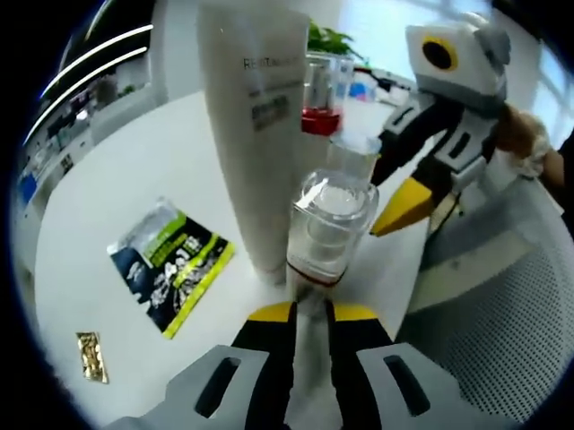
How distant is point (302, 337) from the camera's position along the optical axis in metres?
0.132

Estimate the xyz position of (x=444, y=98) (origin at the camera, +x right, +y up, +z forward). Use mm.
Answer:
(111, 97, 97)

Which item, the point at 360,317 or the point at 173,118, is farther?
the point at 173,118

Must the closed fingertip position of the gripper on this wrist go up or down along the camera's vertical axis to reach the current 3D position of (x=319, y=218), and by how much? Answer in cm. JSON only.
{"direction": "up", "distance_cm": 5.1}

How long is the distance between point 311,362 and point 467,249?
20.0cm

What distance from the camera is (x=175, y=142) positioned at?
0.325 meters

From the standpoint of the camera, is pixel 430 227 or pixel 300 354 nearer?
pixel 300 354

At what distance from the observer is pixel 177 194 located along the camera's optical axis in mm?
222

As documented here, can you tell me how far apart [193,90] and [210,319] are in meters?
2.951

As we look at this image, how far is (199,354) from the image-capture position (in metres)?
0.110

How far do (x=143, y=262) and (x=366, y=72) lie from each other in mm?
1198

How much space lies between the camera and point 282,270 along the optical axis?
0.468 ft

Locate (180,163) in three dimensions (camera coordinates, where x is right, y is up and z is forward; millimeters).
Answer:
(-219, 101, 272)

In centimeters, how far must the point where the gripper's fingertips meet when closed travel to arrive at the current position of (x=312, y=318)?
3.7

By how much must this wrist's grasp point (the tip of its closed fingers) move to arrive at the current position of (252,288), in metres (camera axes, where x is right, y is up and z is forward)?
(-0.044, -0.010, 0.032)

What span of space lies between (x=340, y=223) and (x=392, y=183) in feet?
0.815

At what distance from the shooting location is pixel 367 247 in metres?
0.194

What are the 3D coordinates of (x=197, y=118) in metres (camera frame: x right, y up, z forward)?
(-0.308, 0.293, 0.424)

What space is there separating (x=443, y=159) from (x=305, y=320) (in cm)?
15.8

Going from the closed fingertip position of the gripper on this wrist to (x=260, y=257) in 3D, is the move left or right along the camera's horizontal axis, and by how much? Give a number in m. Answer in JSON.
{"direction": "left", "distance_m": 0.026}

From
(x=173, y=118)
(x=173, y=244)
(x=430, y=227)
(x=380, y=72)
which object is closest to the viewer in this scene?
(x=173, y=244)

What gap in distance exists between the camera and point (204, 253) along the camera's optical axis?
17.0 cm

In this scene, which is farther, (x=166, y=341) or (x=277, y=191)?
(x=166, y=341)

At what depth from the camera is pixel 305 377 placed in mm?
110

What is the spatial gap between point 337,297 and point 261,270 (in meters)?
0.072

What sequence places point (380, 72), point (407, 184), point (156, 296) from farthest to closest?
1. point (380, 72)
2. point (156, 296)
3. point (407, 184)

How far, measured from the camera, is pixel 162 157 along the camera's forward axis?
0.941ft
